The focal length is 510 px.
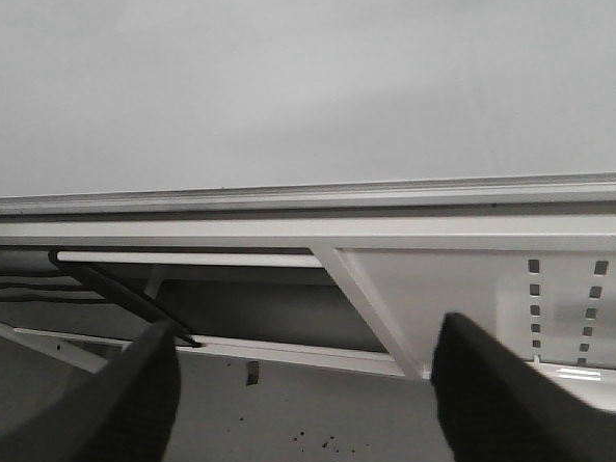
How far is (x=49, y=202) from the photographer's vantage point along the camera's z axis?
1.308ft

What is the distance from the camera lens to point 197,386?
4.186 feet

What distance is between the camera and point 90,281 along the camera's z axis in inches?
22.81

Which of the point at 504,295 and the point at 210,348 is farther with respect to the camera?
the point at 210,348

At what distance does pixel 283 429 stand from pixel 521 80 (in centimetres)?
107.8

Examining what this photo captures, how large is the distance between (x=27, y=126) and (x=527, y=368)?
12.47 inches

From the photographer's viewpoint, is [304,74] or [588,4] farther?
[304,74]

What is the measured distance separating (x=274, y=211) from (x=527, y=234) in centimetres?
17.1

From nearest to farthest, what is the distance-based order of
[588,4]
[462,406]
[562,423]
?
[562,423], [462,406], [588,4]

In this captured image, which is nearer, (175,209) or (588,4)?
(588,4)

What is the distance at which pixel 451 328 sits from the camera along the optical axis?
103 millimetres

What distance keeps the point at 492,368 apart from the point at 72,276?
0.557 metres

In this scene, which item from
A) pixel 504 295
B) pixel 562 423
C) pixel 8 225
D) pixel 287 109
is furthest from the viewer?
pixel 8 225

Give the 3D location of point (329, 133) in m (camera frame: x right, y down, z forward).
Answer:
(0.011, -0.051, 0.265)

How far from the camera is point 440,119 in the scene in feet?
0.792

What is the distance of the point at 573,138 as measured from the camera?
0.236 metres

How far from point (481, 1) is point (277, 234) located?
0.222 metres

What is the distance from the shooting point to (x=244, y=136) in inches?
11.04

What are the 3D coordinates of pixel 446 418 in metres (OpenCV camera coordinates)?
(0.029, 0.039, 0.108)

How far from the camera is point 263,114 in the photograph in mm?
262

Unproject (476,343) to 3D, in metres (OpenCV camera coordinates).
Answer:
(0.032, 0.021, 0.096)

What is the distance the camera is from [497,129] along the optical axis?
9.45 inches

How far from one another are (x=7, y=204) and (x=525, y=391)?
0.442 m
